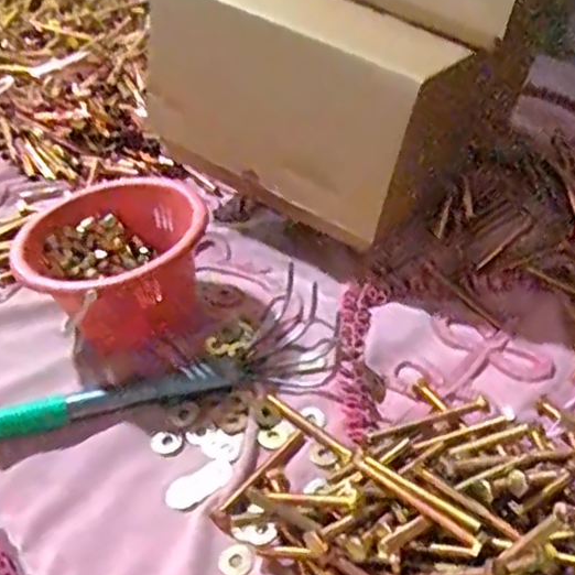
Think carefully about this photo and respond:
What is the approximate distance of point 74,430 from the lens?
61.7 centimetres

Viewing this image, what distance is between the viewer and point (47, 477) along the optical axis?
587mm

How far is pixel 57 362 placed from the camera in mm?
677

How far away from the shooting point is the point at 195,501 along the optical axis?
558 mm

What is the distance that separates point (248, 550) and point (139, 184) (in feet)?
1.246

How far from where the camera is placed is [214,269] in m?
0.771

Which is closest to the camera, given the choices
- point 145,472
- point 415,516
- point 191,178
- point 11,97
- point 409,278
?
point 415,516

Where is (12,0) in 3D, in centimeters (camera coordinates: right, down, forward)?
(-46.0, -48.0, 120.1)

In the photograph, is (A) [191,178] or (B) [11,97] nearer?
(A) [191,178]

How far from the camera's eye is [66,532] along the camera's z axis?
54.1 centimetres

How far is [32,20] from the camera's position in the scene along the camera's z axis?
1.199m

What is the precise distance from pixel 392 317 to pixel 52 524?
1.196ft

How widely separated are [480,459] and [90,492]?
0.315m

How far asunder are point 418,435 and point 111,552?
260 millimetres

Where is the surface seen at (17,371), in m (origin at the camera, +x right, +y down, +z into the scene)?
(-0.258, 0.081, 0.670)

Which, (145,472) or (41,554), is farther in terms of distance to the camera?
(145,472)

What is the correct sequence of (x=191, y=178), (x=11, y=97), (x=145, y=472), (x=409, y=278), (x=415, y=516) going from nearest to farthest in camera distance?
(x=415, y=516), (x=145, y=472), (x=409, y=278), (x=191, y=178), (x=11, y=97)

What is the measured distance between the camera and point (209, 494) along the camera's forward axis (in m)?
0.562

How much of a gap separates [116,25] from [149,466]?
0.849 meters

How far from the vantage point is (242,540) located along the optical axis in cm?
53.0

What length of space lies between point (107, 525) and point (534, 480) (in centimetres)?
32.8

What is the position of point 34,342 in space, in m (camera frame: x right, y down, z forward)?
(-0.251, 0.055, 0.697)

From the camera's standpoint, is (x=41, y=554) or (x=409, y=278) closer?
(x=41, y=554)
